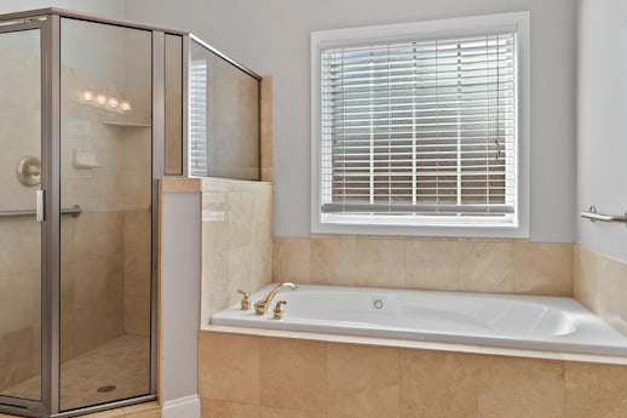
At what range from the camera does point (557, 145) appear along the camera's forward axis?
8.40 ft

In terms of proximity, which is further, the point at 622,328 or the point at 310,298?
the point at 310,298

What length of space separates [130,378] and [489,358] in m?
1.55

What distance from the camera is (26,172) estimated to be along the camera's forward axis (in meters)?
1.95

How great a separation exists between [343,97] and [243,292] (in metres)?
1.39

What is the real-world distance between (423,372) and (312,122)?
5.44 ft

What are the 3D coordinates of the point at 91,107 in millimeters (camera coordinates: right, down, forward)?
(-962, -441, 1963)

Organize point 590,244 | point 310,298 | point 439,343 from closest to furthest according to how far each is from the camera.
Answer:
point 439,343 → point 590,244 → point 310,298

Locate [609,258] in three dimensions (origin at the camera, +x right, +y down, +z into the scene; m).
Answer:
(1.31, 0.22, 2.04)

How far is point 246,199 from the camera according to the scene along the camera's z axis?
102 inches

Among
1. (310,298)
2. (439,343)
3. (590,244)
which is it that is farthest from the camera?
(310,298)

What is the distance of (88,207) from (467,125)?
2.08 m

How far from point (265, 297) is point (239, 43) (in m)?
1.71

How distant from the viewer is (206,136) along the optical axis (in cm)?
234

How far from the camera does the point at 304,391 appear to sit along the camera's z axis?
200 cm

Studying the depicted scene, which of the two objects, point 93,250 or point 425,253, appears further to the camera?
point 425,253

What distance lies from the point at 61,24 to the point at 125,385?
5.20 ft

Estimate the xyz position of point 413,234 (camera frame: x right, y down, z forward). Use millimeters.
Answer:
(604, 153, 2774)

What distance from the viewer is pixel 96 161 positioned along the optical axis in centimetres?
198

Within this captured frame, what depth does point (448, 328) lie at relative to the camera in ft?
8.37

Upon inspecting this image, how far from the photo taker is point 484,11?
104 inches

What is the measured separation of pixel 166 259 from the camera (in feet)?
6.82
